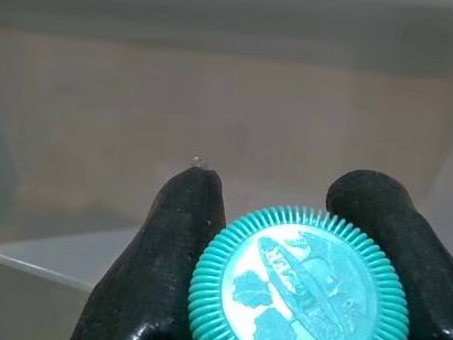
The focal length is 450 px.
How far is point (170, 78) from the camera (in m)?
0.24
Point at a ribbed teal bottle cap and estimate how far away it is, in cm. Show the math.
Pixel: (298, 306)
Endpoints: (190, 320), (407, 320)
Apparent size = 407 - 190 = 217 px
Real size ≈ 3.0 cm
Distance = focal length × real size / apparent size = 450 × 3.0 / 217 = 6.2 cm
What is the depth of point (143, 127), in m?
0.27
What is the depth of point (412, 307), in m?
0.06
